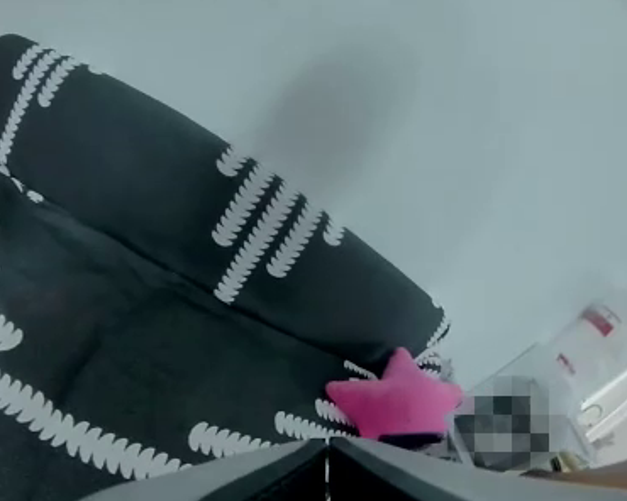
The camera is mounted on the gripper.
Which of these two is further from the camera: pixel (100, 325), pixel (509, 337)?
pixel (509, 337)
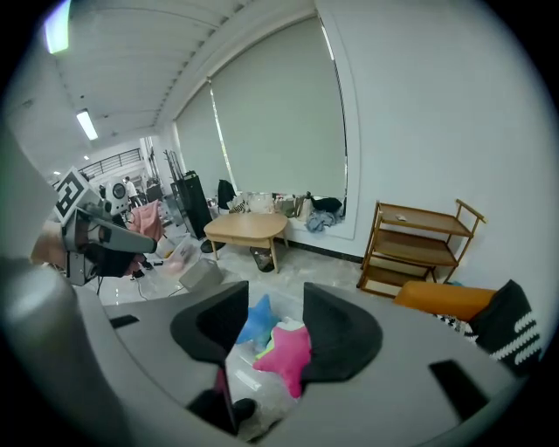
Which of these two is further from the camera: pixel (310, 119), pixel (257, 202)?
pixel (257, 202)
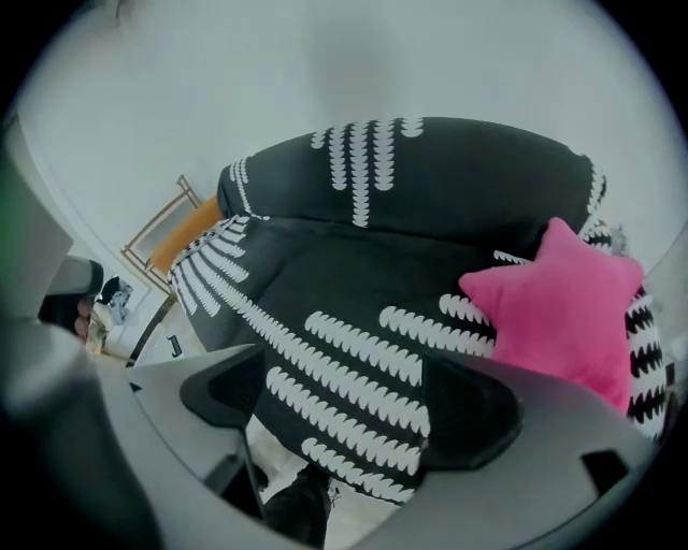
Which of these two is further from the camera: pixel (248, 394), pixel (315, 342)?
pixel (315, 342)
